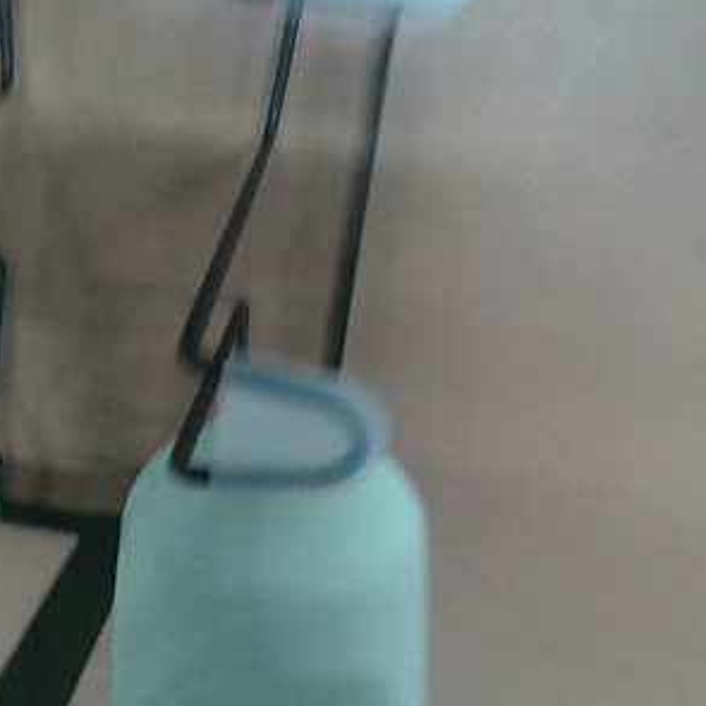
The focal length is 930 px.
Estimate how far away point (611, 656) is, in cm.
32.6
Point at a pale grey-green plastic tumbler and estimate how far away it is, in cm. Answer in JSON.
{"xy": [271, 582], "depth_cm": 18.6}
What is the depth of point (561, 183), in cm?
25.9
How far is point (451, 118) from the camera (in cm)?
25.3
